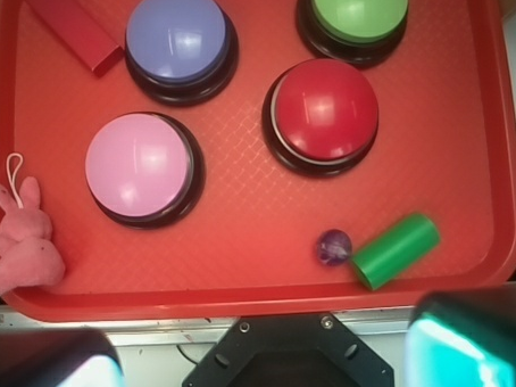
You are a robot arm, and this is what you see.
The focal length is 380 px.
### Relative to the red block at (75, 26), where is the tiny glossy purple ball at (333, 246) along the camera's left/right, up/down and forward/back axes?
20 cm to the right, 17 cm down, 2 cm back.

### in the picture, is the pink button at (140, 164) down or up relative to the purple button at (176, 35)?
Down.

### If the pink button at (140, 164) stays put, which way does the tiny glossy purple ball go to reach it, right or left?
Left.

